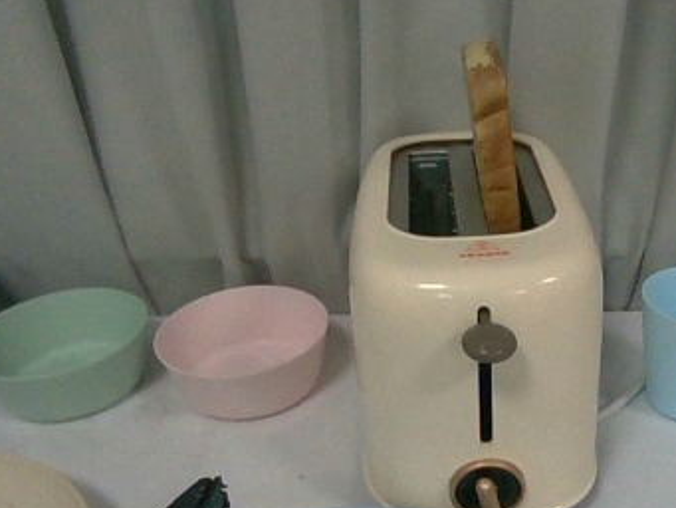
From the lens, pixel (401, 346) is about 37 cm away.
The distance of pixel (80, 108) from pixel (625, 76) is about 37 cm.
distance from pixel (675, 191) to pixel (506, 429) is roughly 25 cm
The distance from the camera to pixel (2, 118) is 57 cm.
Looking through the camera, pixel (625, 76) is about 50 cm away.
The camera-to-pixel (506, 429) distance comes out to 38 cm.
